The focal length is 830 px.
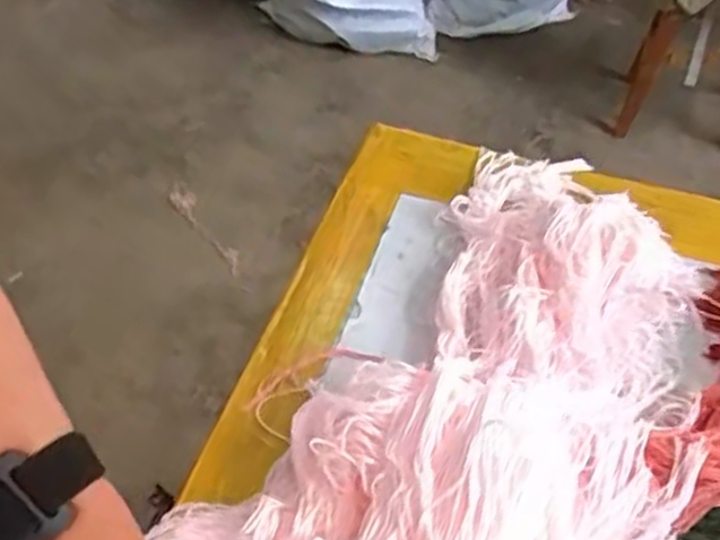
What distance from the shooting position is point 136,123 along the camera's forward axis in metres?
1.95

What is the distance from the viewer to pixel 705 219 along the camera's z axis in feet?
2.16

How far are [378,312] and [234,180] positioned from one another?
1.16 meters

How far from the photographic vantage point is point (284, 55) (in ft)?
6.85

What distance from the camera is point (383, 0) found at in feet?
6.07

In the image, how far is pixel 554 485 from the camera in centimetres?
42.0

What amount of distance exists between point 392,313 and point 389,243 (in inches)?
2.73

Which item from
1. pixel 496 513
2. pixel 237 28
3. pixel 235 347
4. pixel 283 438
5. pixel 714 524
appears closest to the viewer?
pixel 496 513

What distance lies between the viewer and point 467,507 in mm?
398

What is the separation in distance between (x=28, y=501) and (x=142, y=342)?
1135 mm

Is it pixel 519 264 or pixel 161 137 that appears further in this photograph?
pixel 161 137

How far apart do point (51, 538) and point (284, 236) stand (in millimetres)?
1338

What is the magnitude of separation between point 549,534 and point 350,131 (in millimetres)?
1469

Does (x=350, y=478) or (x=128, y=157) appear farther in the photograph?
(x=128, y=157)

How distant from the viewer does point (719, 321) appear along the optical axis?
0.57 metres

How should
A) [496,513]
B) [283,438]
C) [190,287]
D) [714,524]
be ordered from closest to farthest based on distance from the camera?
1. [496,513]
2. [714,524]
3. [283,438]
4. [190,287]

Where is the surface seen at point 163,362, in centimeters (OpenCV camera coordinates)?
(-32.5, 15.4, 138.6)

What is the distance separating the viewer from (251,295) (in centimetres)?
149.5

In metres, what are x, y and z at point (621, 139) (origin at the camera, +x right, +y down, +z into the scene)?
(0.584, -0.290, 1.851)

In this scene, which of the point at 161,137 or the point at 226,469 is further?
the point at 161,137

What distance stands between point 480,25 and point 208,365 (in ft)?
3.83

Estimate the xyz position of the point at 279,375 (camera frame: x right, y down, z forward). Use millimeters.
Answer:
(-51, 68, 531)

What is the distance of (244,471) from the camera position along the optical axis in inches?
18.89
